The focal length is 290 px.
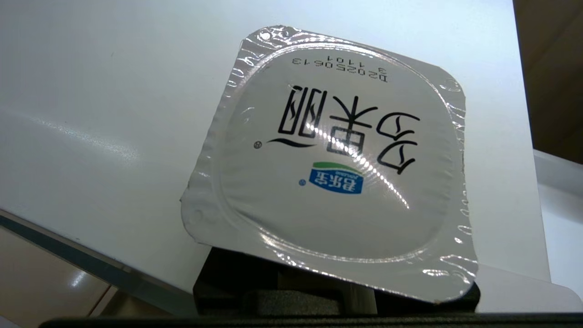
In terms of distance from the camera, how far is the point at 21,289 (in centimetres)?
51.4

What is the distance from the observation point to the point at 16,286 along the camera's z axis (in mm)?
518
